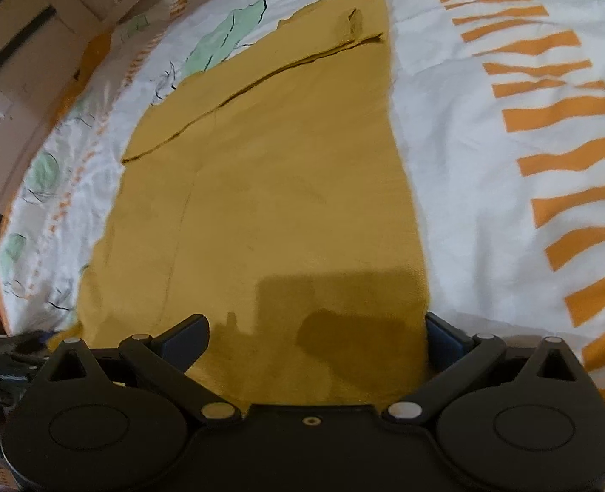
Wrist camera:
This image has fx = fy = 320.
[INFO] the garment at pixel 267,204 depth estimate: 8.4 inches
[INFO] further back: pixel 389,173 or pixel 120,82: Pixel 120,82
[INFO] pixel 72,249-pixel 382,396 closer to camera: Pixel 382,396
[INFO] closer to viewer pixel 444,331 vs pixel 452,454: Pixel 452,454
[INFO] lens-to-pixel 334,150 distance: 7.9 inches
